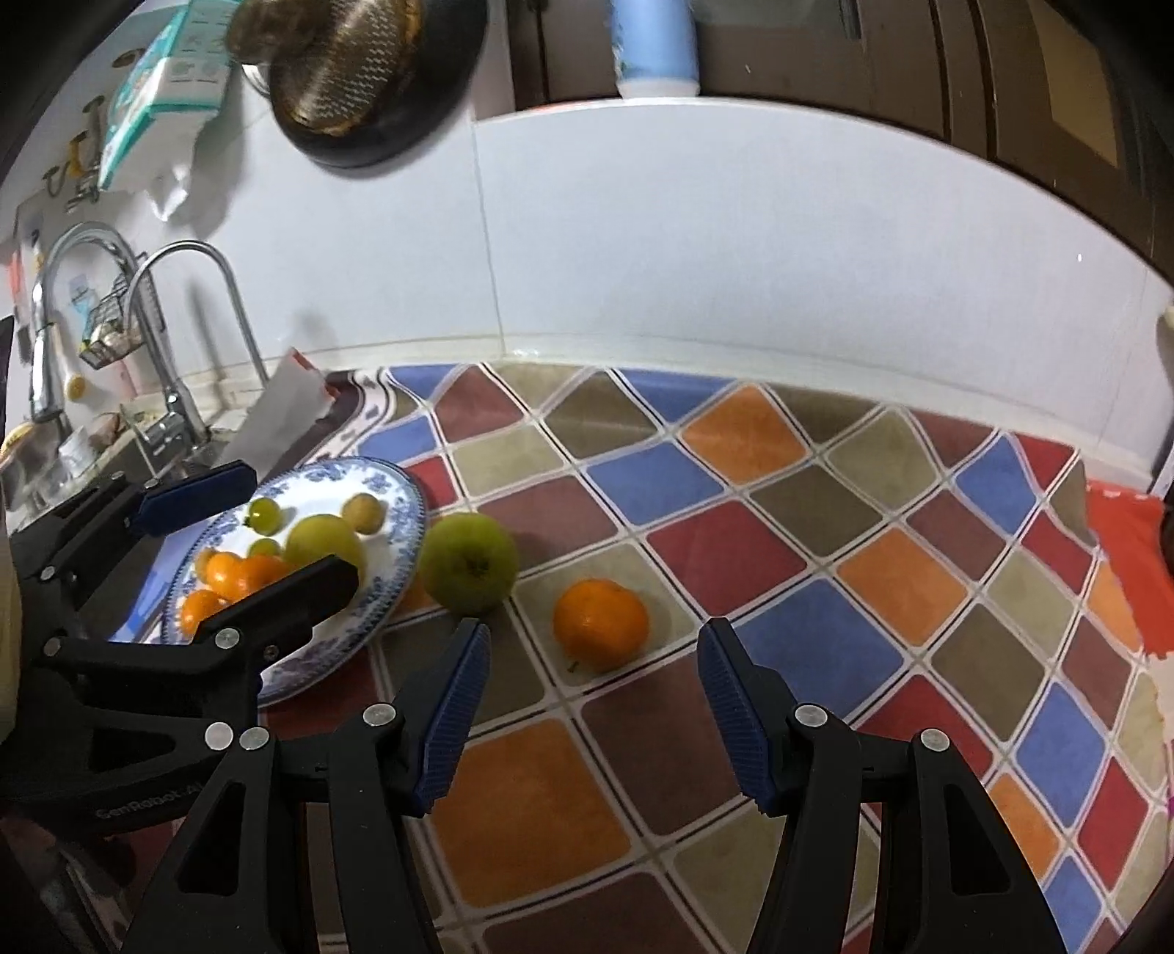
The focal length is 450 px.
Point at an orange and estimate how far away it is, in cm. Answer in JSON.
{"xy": [601, 624], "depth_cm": 17.7}
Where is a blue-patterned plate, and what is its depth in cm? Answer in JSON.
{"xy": [400, 488], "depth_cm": 29.0}
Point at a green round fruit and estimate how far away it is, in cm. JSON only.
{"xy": [469, 561], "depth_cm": 20.0}
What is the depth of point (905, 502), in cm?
25.9
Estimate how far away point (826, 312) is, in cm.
27.3
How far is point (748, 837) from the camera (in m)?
0.13
